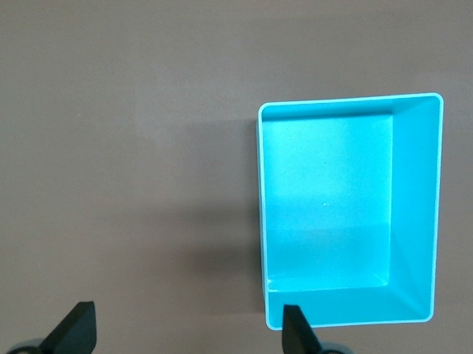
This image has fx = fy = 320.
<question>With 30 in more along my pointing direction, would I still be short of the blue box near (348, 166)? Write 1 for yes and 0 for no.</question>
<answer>0</answer>
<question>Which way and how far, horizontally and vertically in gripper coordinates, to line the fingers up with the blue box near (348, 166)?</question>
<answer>The gripper should go 9.3 in to the right and 2.6 in up.</answer>
